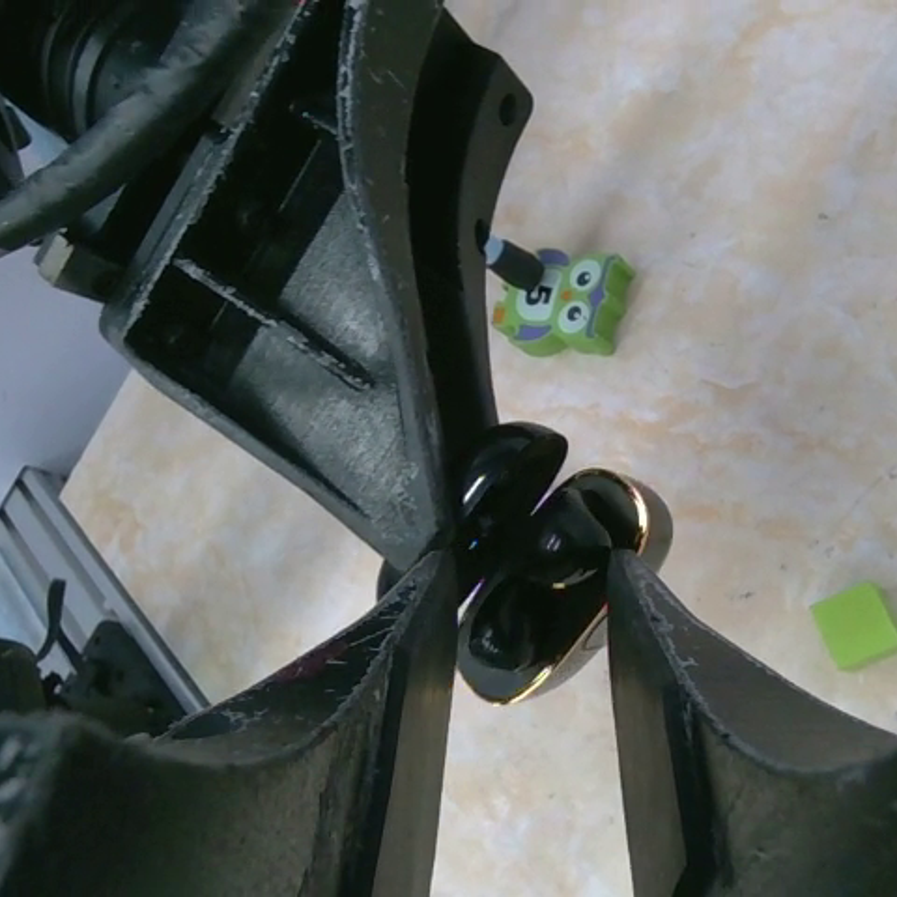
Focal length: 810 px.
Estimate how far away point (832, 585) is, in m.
0.325
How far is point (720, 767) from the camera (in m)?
0.062
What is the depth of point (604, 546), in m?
0.156
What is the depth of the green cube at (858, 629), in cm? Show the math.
Physical size ≈ 2.6 cm
Edges: (841, 593), (873, 661)
Size in pixels = sqrt((873 - 841)^2 + (661 - 593)^2) = 75 px
Distance = focal length * physical size / size in pixels = 810 * 2.6 / 75 = 28.1 cm
